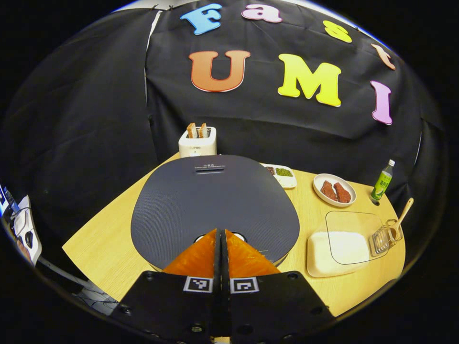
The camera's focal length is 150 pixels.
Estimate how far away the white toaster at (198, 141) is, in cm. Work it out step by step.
Physical span: about 11.8 cm
Endpoints: (178, 143), (216, 140)
Apparent span = sqrt((216 - 178)^2 + (143 - 140)^2) = 38 px
Depth = focal length * physical span / apparent span = 150 * 11.8 / 38 = 46.6 cm
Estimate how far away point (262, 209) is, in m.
0.167
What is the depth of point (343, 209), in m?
0.370
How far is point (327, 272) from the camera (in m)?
0.172
